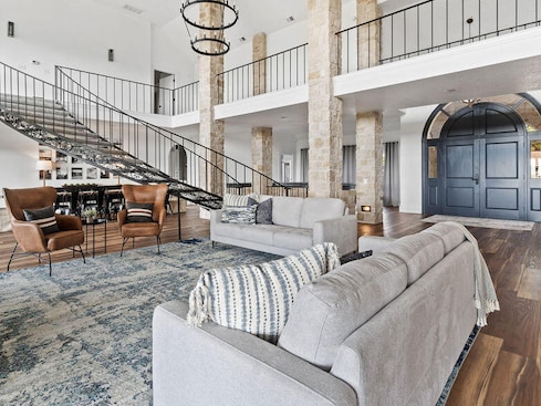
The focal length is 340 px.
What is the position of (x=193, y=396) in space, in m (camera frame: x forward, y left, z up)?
(1.25, 0.28, -0.70)

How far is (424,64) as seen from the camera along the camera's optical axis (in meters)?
5.08

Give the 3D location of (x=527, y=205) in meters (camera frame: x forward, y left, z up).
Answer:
(7.76, -5.72, -0.05)

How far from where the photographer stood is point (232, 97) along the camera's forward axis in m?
11.3

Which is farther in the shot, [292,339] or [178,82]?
[178,82]

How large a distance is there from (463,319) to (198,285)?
5.34 ft

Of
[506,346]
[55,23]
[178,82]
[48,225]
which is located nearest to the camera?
[506,346]

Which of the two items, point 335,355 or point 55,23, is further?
point 55,23

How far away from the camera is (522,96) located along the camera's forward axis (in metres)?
7.67

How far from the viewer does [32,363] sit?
81.2 inches

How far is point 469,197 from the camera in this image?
8574 mm

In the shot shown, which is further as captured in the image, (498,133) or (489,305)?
(498,133)

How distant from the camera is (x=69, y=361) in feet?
6.85

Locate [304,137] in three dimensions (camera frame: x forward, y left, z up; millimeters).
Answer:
(13489, -1338, 2560)

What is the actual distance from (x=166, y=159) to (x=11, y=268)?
7.87 m

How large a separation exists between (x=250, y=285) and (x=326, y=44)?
5.99 metres

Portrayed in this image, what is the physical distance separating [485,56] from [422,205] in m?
5.33

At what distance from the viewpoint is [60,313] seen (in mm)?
2772

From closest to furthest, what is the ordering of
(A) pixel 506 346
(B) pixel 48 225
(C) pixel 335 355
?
(C) pixel 335 355 < (A) pixel 506 346 < (B) pixel 48 225

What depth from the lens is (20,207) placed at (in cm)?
415

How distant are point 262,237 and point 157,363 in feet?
10.8

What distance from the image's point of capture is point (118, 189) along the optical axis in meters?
9.19

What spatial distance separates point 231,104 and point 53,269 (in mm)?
5316
